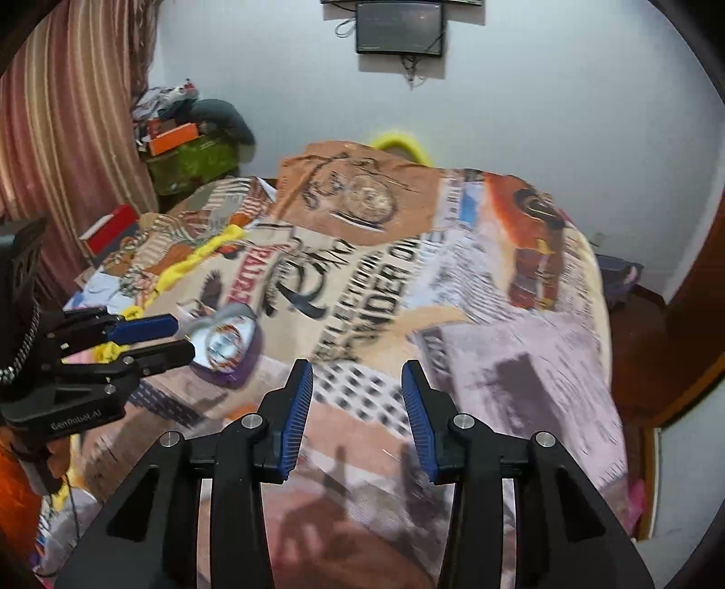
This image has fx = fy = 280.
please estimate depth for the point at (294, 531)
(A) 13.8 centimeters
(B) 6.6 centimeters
A
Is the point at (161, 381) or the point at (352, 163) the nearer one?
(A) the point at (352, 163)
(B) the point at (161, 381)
B
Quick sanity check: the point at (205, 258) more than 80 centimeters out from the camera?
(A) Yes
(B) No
B
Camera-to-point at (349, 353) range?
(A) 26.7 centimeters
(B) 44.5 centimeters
A
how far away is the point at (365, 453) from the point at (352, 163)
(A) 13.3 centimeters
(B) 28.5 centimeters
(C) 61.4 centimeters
C
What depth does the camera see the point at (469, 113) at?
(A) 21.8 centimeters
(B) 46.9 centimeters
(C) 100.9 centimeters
C
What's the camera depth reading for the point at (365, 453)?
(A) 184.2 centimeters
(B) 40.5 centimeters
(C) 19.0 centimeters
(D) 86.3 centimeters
C
